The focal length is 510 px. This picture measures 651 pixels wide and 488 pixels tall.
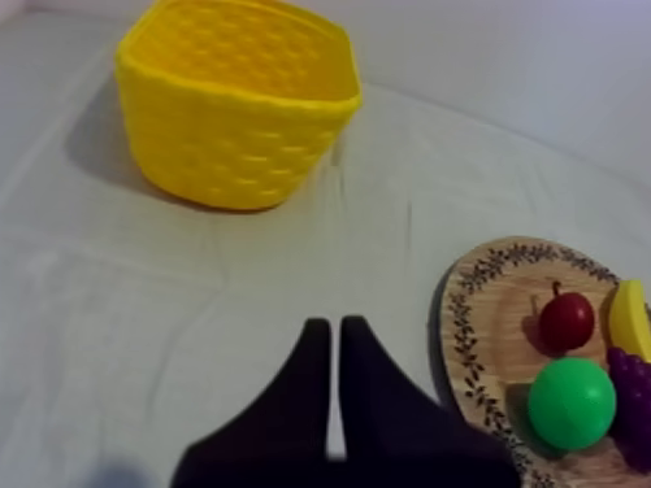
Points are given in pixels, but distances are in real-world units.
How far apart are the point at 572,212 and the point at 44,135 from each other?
0.622 metres

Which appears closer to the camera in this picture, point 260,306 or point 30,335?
point 30,335

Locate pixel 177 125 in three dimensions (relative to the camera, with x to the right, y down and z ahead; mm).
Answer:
(-105, -85, 340)

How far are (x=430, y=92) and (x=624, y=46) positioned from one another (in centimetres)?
31.7

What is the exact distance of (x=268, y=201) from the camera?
41.3cm

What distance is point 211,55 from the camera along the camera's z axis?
20.13 inches

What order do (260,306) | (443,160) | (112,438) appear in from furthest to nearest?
(443,160)
(260,306)
(112,438)

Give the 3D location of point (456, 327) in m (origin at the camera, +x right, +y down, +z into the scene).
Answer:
(0.102, 0.065, 0.378)

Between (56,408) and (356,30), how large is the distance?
23.04 inches

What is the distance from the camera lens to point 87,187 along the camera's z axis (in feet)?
1.281

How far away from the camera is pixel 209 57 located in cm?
51.1

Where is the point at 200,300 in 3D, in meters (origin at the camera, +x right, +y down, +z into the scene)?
(-0.088, 0.040, 0.345)

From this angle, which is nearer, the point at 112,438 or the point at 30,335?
the point at 112,438

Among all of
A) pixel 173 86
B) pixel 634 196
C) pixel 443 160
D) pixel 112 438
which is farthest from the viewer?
pixel 634 196

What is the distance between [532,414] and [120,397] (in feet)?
0.896

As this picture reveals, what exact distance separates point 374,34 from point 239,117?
0.390 meters

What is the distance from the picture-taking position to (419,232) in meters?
0.472

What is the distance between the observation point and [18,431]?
0.233 meters

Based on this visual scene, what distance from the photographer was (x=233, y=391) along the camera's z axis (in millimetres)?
299

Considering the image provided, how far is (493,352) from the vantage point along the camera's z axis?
376 millimetres

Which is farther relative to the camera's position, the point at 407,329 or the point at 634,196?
the point at 634,196

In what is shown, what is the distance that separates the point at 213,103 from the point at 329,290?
0.542 feet

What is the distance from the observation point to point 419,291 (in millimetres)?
414
